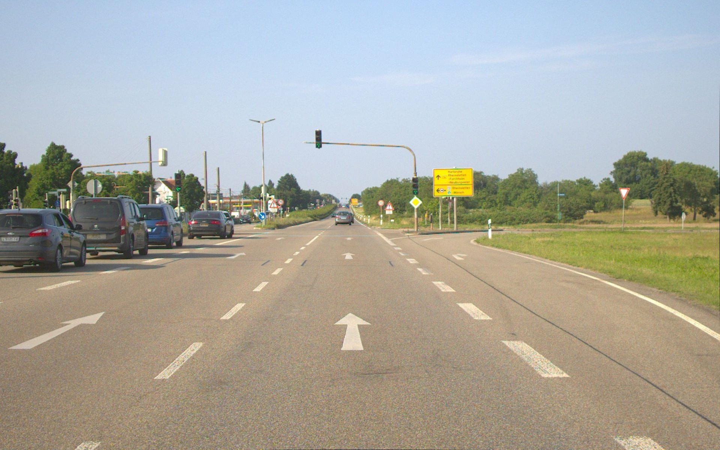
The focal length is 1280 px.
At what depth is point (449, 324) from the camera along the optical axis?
54.4 ft

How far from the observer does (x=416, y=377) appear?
37.3ft

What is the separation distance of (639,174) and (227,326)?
6577 centimetres

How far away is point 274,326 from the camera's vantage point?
16.2m

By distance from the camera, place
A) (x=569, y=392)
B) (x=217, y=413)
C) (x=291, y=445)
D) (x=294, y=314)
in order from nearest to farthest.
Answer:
(x=291, y=445) < (x=217, y=413) < (x=569, y=392) < (x=294, y=314)

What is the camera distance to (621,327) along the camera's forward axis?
53.0ft

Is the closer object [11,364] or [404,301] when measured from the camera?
[11,364]

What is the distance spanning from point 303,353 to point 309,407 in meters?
3.54

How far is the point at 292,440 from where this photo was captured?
838cm

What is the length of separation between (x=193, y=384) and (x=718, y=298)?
488 inches

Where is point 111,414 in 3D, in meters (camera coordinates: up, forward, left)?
(-1.39, 9.26, 1.77)

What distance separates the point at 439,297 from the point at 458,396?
11073 mm

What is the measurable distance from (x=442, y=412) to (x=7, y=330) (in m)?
7.50

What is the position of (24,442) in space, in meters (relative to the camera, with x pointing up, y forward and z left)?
(-1.40, 8.16, 2.12)

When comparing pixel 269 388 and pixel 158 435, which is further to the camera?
pixel 269 388

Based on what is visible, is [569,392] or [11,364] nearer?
[569,392]

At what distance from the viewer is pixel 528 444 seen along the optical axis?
27.1ft

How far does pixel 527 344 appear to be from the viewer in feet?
46.0

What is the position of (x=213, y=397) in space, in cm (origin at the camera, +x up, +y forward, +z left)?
(-139, 1014, 113)

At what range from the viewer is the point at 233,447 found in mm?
8101

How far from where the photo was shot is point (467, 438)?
837 cm

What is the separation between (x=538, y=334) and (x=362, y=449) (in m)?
7.34

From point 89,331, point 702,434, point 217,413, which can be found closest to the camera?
point 702,434
